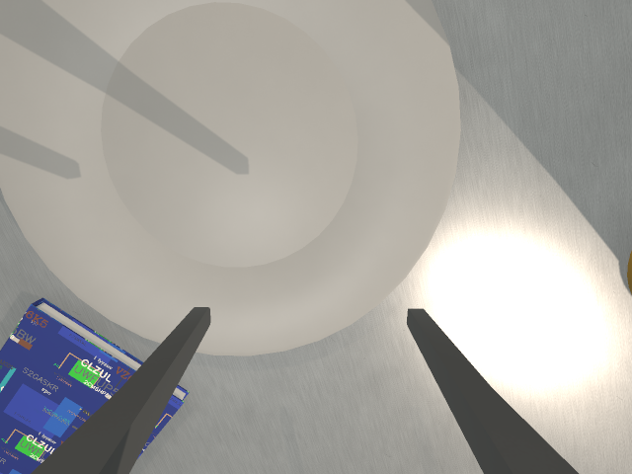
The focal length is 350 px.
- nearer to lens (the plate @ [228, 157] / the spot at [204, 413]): The plate @ [228, 157]
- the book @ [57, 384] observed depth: 23.8 cm
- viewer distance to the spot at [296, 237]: 22.4 cm
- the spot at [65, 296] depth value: 23.6 cm
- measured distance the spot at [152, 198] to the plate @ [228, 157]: 5.4 cm
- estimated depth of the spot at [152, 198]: 21.7 cm
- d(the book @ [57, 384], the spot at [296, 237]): 19.1 cm
